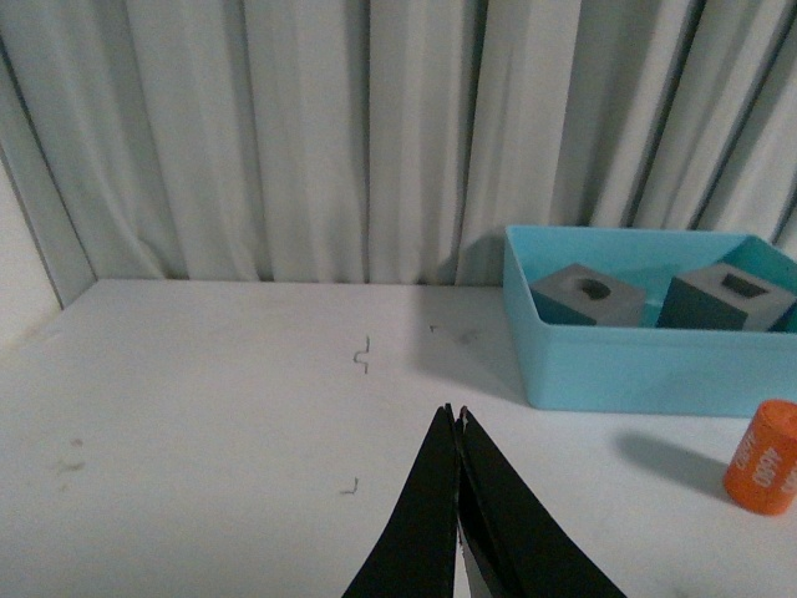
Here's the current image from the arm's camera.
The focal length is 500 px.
[INFO] gripper-frame offset to the orange cylinder: Right: 0.267 m, down: 0.233 m, forward: 0.181 m
